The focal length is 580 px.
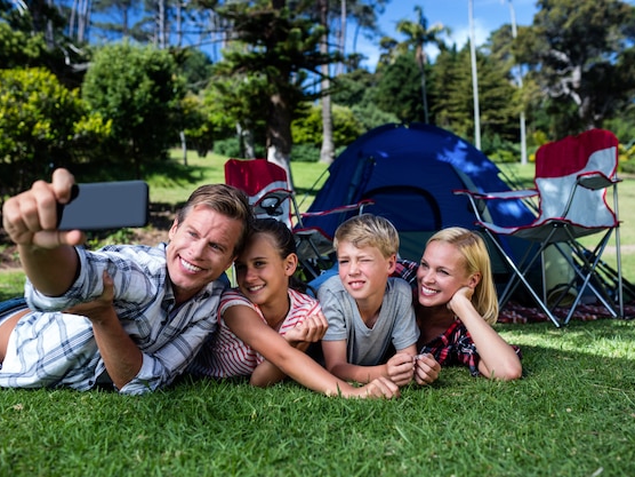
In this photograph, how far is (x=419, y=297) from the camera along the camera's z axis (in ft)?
7.54

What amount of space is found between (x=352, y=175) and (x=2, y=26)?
442 inches

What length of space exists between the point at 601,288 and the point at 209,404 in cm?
375

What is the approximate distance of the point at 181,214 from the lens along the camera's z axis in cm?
190

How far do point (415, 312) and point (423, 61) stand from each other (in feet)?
102

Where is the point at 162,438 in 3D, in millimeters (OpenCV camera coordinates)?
(-405, 524, 1518)

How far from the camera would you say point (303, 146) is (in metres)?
23.9

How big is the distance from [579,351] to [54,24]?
49.4 feet

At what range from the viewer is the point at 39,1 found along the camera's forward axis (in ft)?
43.4

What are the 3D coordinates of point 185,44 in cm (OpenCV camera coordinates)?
(-278, -409, 1220)

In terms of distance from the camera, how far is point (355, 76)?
1481 inches

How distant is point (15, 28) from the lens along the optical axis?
13.9 m

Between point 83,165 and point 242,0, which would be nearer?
point 242,0

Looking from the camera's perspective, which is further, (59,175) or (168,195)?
(168,195)

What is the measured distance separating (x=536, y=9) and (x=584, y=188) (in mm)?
24419

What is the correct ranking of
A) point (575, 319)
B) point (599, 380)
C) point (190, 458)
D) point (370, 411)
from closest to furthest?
point (190, 458) < point (370, 411) < point (599, 380) < point (575, 319)

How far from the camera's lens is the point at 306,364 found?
190cm

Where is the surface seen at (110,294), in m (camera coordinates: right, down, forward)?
(-0.52, 0.14, 1.46)

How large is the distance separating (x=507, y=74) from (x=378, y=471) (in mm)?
37453

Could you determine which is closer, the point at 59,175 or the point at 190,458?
the point at 59,175

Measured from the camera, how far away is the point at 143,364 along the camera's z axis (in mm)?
1866

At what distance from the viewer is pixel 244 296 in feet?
6.74

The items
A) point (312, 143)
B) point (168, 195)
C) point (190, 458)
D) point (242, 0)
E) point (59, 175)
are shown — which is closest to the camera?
point (59, 175)
